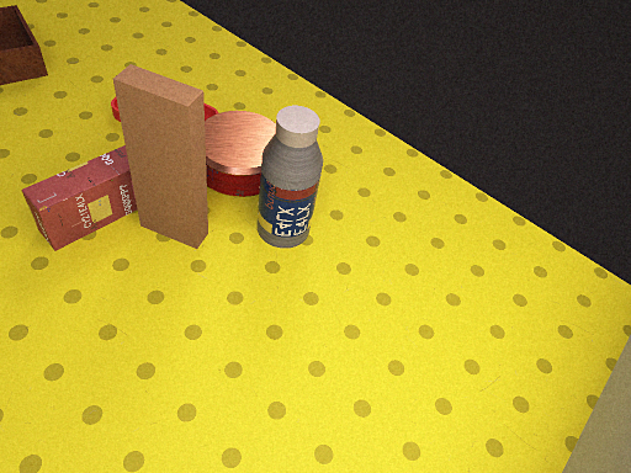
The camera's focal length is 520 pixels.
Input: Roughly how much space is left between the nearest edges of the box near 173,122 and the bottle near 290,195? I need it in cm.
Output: 4 cm
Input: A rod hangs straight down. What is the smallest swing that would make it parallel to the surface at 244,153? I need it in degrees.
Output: 90°
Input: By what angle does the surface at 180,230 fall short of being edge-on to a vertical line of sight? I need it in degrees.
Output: 0°
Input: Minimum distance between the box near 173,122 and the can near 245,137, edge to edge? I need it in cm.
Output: 4 cm
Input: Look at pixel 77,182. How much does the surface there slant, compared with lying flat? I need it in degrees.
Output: 0°
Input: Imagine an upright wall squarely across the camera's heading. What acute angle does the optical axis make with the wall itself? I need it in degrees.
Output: 40°
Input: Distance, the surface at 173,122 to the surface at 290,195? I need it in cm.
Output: 10 cm
